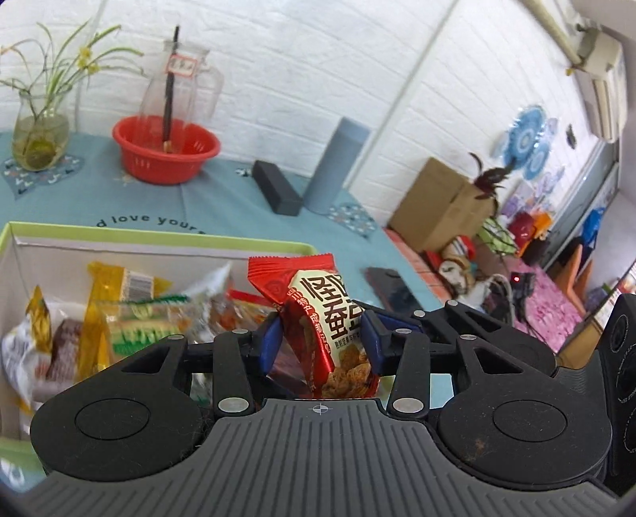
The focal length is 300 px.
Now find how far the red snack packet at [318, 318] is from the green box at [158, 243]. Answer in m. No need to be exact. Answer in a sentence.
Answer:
Measured in 3D, the distance from the green box at [158, 243] to the red snack packet at [318, 318] is 0.15 meters.
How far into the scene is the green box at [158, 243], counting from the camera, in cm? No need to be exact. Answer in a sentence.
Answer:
The green box at [158, 243] has a depth from the camera of 21 centimeters.
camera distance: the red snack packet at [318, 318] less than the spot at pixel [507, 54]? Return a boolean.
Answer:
true
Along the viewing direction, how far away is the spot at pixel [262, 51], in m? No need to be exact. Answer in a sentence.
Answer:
Looking through the camera, the spot at pixel [262, 51] is about 0.45 meters away.
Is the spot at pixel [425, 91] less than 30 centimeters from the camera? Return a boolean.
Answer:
false
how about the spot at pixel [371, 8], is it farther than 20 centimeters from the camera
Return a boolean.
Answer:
true
